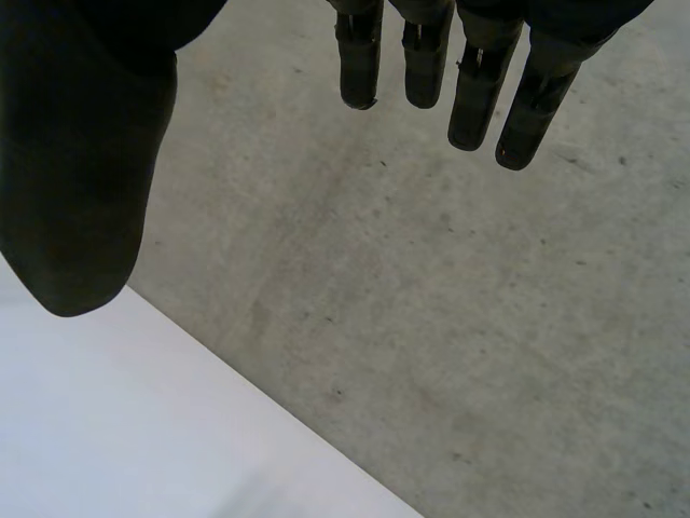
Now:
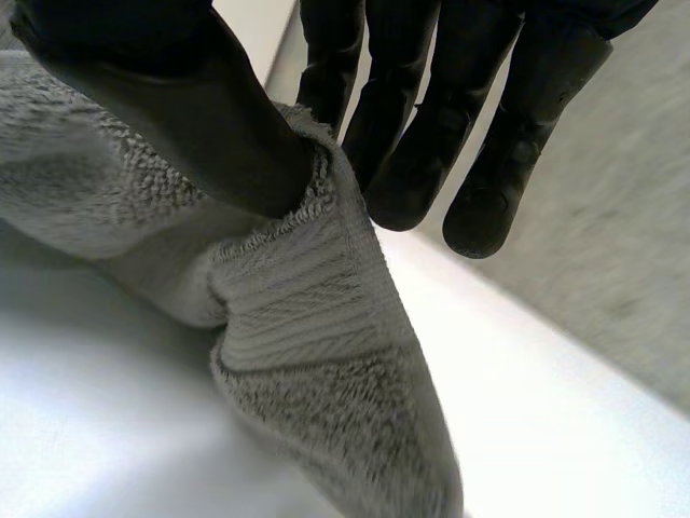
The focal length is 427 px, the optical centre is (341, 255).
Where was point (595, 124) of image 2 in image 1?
[318, 246]
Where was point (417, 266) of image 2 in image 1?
[167, 365]
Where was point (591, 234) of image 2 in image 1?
[315, 335]
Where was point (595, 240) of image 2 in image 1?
[318, 339]
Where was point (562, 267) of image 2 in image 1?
[295, 360]
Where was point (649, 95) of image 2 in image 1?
[353, 230]
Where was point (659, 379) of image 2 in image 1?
[360, 451]
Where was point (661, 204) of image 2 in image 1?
[360, 315]
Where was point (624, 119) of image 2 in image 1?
[338, 245]
